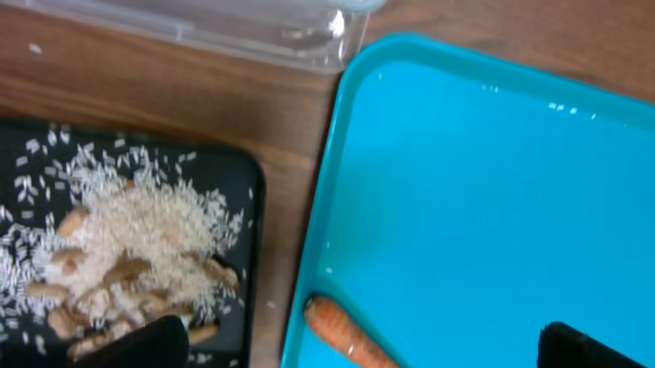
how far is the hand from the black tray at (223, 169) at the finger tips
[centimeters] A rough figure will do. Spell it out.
Nineteen centimetres.
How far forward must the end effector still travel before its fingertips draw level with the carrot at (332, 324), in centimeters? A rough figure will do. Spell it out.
Thirteen centimetres.
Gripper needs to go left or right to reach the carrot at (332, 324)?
Left.
